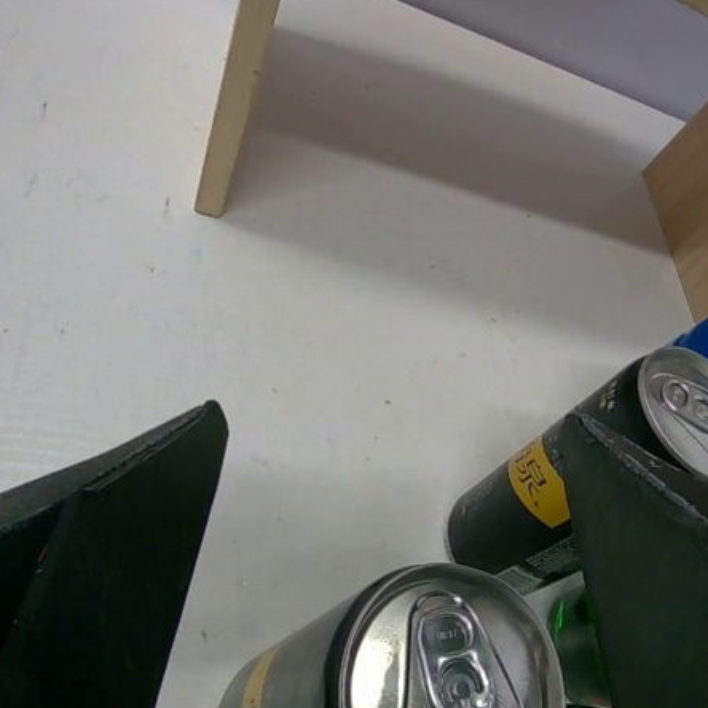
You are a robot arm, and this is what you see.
In camera coordinates, the dark can at pixel 418,665 has a depth of 0.130 m.
The lateral offset of the dark can at pixel 418,665 from the gripper fingertips is 0.007 m to the right.
